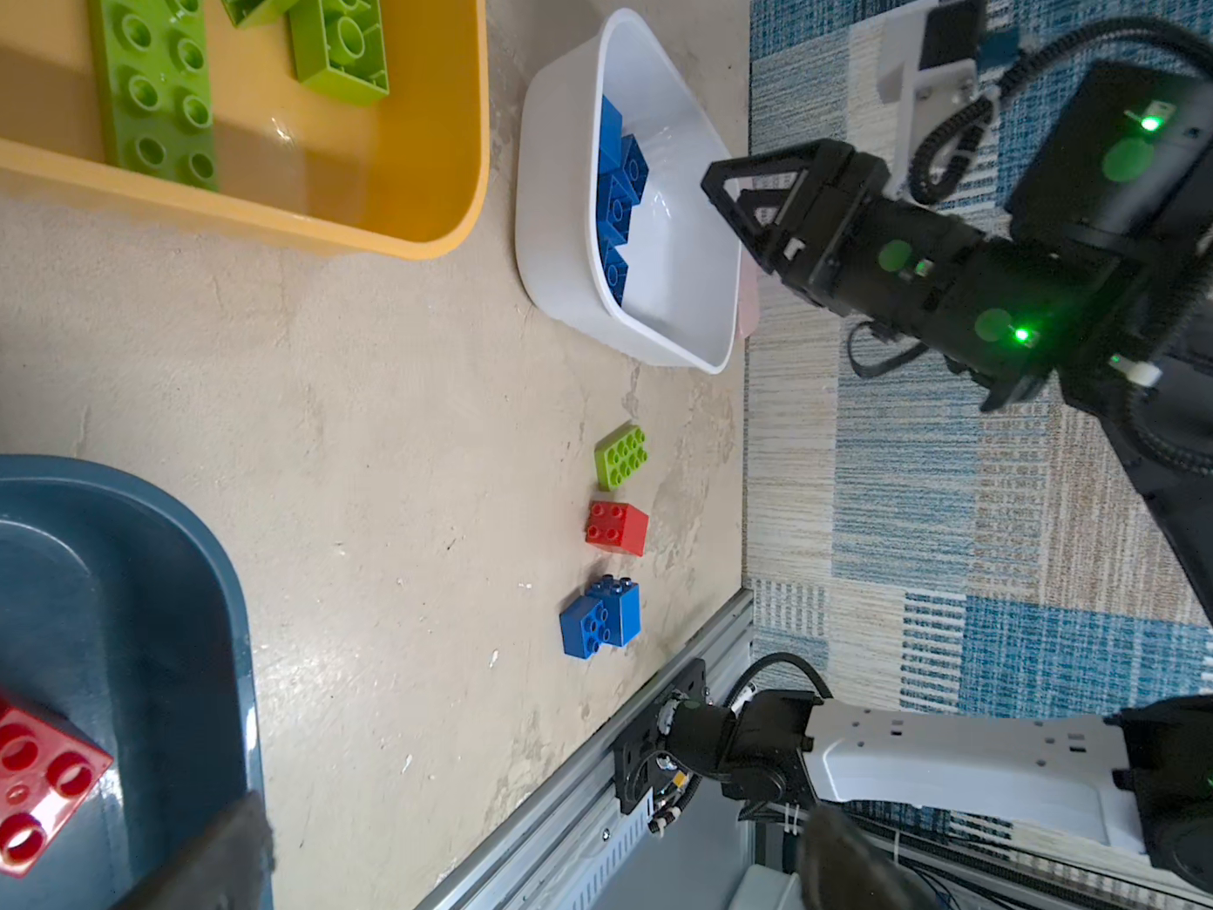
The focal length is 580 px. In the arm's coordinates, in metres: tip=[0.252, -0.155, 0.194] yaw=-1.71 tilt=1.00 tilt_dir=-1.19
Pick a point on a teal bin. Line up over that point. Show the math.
Teal bin: at (92, 580)
Where the gripper would land: (170, 674)
Error right in the image: about -0.011 m
Error up in the image: about 0.026 m
Image right, in the arm's axes = (cos(yaw), sin(yaw)) = (cos(-1.71), sin(-1.71)) = (-0.139, -0.990)
Image up, in the arm's axes = (-sin(yaw), cos(yaw)) = (0.990, -0.139)
Move = error right * image right + error up * image up = -0.011 * (-0.139, -0.990) + 0.026 * (0.990, -0.139) = (0.027, 0.007) m
Goal = tip + move = (0.252, -0.155) + (0.027, 0.007) = (0.279, -0.148) m
Distance to move = sqrt(0.027^2 + 0.007^2) = 0.028 m
Lined up already (within 0.02 m)? 0.028 >= 0.02, so no
